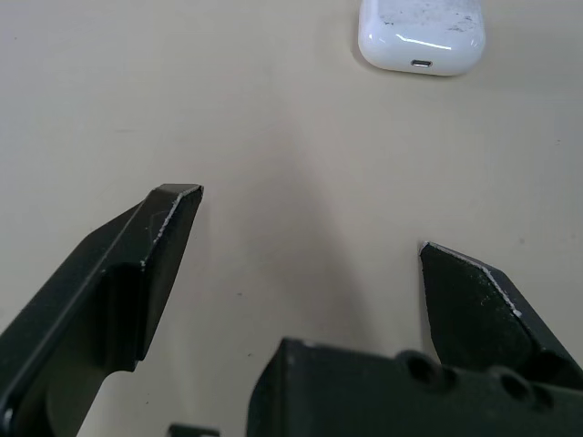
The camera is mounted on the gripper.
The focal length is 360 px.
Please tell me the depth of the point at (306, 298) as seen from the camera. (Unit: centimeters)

It's roughly 9.9 cm from the lens.

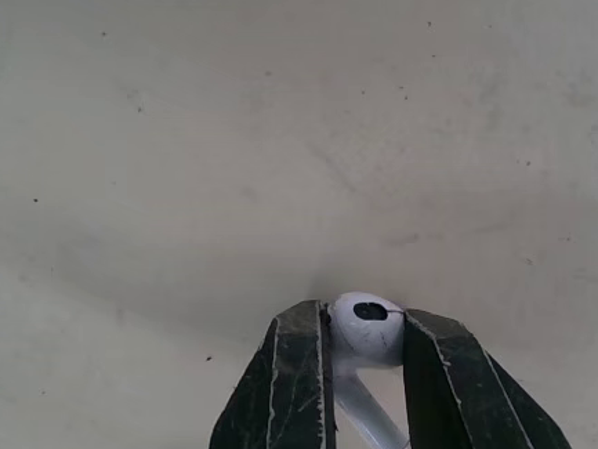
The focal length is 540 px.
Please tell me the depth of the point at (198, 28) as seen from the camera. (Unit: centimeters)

It's roughly 10.4 cm from the lens.

